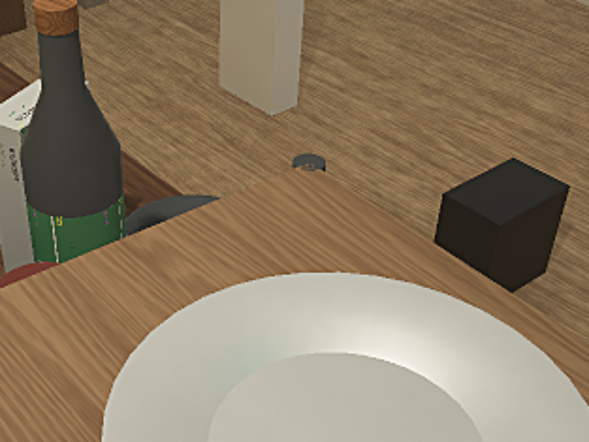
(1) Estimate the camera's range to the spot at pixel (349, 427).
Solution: 41.2cm
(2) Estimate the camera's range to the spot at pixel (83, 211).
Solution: 68.4cm
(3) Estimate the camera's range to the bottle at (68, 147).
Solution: 66.0cm
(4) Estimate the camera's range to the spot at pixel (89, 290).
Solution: 48.3cm
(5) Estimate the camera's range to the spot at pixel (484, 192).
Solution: 220.1cm
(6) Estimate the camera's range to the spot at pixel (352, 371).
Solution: 44.1cm
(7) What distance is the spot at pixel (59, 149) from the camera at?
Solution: 65.9cm
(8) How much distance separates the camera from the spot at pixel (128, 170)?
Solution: 102.1cm
